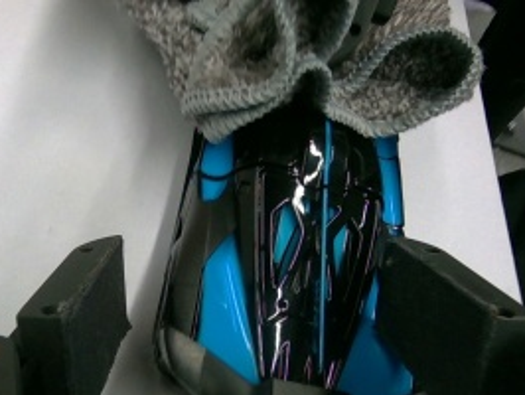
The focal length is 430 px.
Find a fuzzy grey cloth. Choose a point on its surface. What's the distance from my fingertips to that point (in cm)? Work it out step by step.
Where the fingertips would meet: at (251, 265), depth ≈ 11.4 cm
Fuzzy grey cloth: at (247, 50), depth ≈ 11.2 cm
Ahead = object depth - fingertip depth = 11.2 - 11.4 = -0.2 cm
Right of the fingertips ≈ -0.1 cm
Down from the fingertips ≈ -5.6 cm
Total distance = √(ahead² + right² + down²) = √((-0.2)² + (-0.1)² + (-5.6)²) = 5.6 cm
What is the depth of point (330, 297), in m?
0.089
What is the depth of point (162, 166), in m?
0.143
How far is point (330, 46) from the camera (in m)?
0.107
